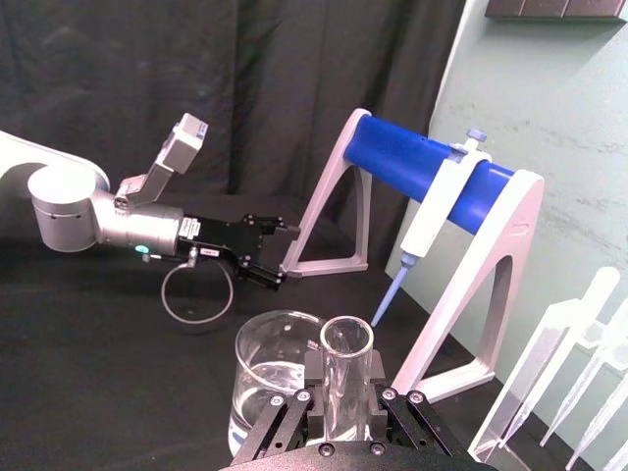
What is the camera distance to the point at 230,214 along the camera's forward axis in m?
0.825

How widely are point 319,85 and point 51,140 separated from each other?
0.562 m

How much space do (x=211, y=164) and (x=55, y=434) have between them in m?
0.634

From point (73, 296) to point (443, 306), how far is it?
1.478 ft

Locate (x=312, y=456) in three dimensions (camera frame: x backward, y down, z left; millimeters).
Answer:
(-93, 54, 0)

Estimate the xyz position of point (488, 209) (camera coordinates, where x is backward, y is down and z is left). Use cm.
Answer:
(-37.3, -2.6, -17.0)

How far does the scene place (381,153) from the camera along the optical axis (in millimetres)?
509

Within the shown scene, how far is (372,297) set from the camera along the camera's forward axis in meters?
0.635

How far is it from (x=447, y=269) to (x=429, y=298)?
0.359 feet

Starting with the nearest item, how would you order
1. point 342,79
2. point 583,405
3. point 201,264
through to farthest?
point 201,264, point 583,405, point 342,79

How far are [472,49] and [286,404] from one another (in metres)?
0.952

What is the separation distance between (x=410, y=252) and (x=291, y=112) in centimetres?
58.7

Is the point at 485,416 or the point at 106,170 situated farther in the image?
the point at 106,170

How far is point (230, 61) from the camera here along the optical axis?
77.6 centimetres

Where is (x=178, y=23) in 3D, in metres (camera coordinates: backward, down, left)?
(-0.716, -0.399, 0.253)

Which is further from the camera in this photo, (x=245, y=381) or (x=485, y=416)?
(x=485, y=416)

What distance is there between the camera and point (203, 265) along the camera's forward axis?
612 millimetres

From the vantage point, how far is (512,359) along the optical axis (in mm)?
818

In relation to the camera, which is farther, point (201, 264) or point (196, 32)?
point (196, 32)

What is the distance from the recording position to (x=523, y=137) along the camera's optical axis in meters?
0.771

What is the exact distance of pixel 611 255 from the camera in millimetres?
642

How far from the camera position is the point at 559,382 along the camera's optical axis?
28.70 inches

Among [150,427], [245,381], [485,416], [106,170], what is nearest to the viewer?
[245,381]
